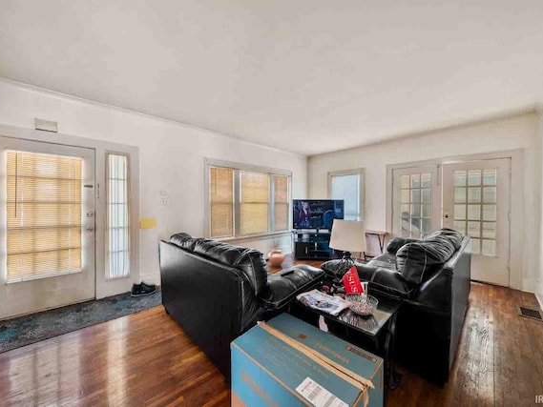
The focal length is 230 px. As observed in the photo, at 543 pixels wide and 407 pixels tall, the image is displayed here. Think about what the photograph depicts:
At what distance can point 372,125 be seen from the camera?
3.68m

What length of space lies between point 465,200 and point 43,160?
5.73 m

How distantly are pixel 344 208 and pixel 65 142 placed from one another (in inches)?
194

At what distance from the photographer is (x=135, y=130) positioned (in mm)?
3022

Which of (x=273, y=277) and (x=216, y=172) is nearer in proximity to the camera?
(x=273, y=277)

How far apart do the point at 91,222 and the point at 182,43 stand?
7.65 feet

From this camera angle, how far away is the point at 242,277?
4.66 ft

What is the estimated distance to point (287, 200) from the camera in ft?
17.8

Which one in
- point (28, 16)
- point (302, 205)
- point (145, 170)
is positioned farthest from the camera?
point (302, 205)

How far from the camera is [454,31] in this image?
1731 millimetres

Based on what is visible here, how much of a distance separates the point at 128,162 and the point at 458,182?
196 inches

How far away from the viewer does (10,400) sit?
1327 mm

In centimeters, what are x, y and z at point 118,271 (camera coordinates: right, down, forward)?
(-202, 89, 290)

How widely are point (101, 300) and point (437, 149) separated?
17.9ft

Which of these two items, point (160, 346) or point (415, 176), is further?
point (415, 176)

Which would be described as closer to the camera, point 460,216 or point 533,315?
point 533,315

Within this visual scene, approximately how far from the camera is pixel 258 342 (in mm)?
1190

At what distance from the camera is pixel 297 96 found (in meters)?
2.68

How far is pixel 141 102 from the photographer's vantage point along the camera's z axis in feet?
8.95

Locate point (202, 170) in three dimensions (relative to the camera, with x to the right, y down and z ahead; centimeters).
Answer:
(-117, -56, 376)

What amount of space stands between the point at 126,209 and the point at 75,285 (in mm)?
1041

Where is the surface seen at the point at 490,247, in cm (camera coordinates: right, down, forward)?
(324, 65, 359)

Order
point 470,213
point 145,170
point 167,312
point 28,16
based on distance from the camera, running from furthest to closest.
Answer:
1. point 470,213
2. point 145,170
3. point 167,312
4. point 28,16
